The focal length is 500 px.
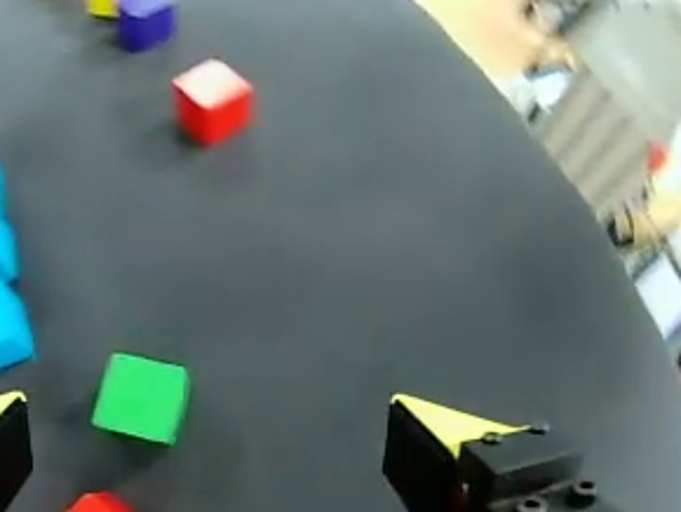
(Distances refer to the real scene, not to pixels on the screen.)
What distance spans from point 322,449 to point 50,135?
0.745 ft

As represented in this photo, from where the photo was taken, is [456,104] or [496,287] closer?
[496,287]

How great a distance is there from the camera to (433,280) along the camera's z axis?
25.3 centimetres

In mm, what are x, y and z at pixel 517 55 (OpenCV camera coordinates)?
(687, -698, 1630)

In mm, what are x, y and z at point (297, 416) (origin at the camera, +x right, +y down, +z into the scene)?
(-16, 70, 209)

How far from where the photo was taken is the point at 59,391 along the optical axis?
18.8 centimetres

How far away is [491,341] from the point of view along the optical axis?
9.64 inches

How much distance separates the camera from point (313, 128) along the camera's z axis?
11.15 inches

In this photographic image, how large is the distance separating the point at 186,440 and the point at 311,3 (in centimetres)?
31.2

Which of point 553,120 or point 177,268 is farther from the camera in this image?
point 553,120

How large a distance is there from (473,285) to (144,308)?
0.167m

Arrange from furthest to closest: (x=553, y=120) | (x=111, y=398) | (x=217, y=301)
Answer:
(x=553, y=120), (x=217, y=301), (x=111, y=398)

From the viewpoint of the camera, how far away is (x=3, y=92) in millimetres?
252

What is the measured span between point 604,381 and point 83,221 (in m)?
0.299

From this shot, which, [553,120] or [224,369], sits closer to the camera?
[224,369]

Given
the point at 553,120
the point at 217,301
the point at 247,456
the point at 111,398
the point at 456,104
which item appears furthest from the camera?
the point at 553,120

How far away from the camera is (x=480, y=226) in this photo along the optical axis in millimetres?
275

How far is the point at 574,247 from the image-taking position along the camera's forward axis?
0.285m

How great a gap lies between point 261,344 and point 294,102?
15.0 cm

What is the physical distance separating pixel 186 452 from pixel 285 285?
0.295 ft

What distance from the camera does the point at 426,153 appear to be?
0.292m

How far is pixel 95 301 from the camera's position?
0.210 metres

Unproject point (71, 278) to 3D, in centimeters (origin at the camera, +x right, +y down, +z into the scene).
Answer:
(-12.7, 1.2, 21.2)
